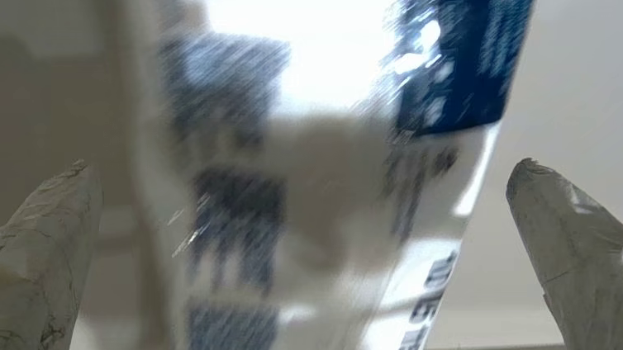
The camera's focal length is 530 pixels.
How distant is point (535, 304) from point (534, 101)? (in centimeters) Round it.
Approximately 11 centimeters.

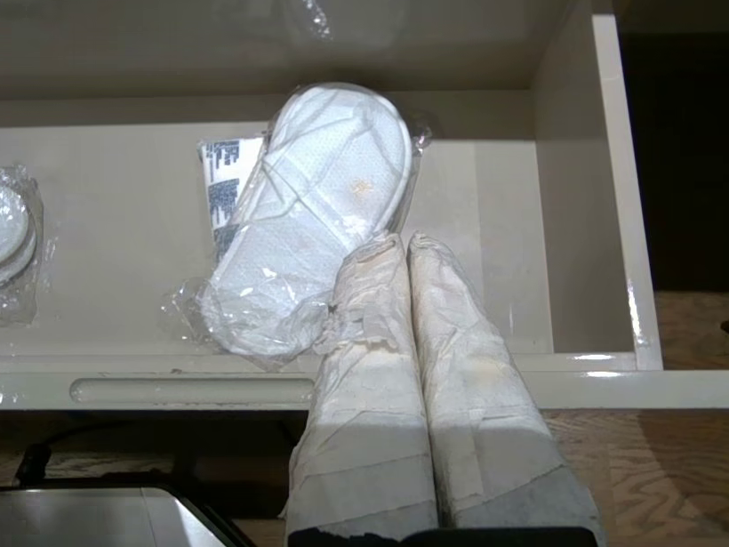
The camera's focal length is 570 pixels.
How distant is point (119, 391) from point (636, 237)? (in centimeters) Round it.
Approximately 31 centimeters.

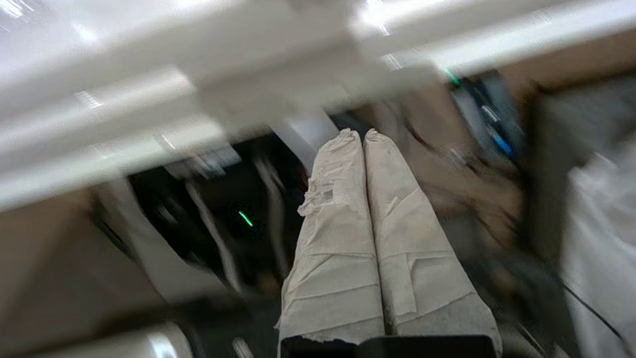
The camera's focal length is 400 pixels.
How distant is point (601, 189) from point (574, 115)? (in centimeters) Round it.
Approximately 16 centimeters.

